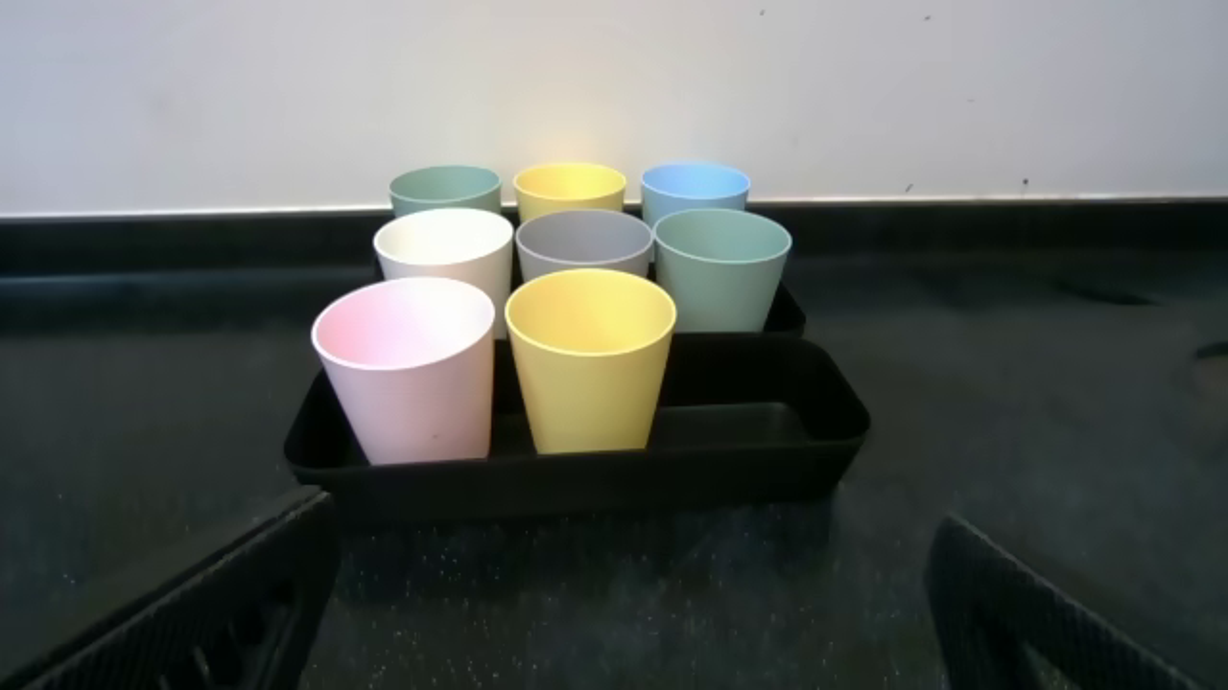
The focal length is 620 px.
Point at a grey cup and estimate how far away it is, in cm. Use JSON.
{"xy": [584, 242], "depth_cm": 38.6}
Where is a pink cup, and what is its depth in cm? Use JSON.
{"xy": [409, 374], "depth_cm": 24.4}
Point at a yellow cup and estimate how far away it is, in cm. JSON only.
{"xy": [588, 365], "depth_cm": 25.2}
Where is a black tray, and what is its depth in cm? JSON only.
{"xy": [730, 476], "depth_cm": 28.6}
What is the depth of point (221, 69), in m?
0.437
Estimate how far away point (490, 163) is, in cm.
47.5
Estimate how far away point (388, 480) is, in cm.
26.5
